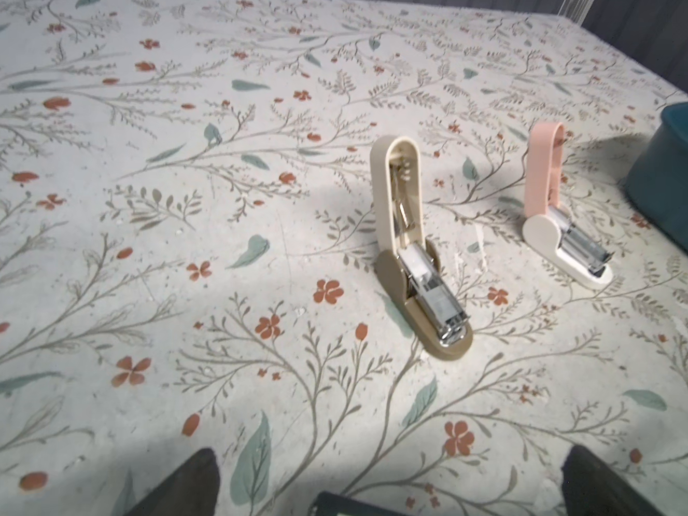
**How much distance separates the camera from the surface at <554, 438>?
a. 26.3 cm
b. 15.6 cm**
b

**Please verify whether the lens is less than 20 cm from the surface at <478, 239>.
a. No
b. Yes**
a

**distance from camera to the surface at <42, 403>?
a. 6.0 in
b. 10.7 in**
a

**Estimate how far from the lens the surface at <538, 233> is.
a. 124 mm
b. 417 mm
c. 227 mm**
c

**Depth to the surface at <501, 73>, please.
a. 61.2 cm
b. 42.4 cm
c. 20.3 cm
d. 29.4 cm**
b

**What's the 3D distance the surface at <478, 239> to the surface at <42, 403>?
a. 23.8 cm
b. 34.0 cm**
a

